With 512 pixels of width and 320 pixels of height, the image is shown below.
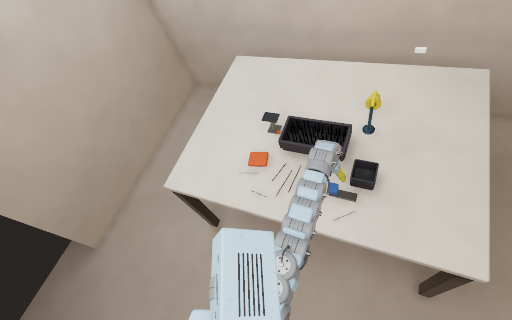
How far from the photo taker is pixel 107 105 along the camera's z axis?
2.35m

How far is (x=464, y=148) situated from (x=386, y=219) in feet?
1.85

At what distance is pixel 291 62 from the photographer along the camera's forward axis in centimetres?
207.7

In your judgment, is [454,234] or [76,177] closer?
[454,234]

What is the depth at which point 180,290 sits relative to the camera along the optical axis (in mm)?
2143

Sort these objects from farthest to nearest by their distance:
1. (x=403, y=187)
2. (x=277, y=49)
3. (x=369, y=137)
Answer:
(x=277, y=49) > (x=369, y=137) > (x=403, y=187)

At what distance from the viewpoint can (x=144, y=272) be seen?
2290 mm

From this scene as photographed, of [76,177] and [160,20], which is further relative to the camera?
[160,20]

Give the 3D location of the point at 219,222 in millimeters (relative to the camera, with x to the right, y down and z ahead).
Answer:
(-309, 529, 2360)

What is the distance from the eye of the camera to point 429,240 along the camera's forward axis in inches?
49.21

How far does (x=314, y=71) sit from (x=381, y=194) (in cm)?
100.2

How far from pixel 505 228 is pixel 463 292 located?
53.1 cm

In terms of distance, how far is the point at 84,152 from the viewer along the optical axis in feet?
7.35

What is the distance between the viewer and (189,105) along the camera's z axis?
3.21 meters

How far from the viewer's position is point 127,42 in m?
2.40

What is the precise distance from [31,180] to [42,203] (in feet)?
0.65

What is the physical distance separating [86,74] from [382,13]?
2.19 meters

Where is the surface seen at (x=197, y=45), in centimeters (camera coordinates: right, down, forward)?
(-58.7, -114.8, 279.8)

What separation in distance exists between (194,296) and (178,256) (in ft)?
1.15

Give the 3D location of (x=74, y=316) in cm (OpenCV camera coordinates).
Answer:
(-145.7, 125.6, 224.0)

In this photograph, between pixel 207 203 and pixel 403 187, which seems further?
pixel 207 203

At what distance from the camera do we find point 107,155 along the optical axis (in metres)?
2.44

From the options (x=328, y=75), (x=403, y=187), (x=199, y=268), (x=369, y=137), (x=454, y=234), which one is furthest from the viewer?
(x=199, y=268)
